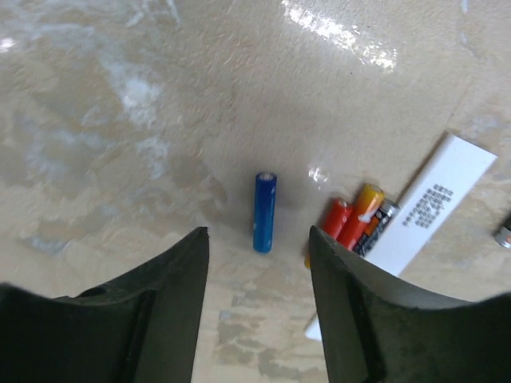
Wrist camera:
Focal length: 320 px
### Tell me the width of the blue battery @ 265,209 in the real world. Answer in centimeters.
around 1.0 cm

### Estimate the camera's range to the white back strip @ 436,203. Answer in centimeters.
around 16.2 cm

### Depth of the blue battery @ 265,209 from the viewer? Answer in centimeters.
around 15.6 cm

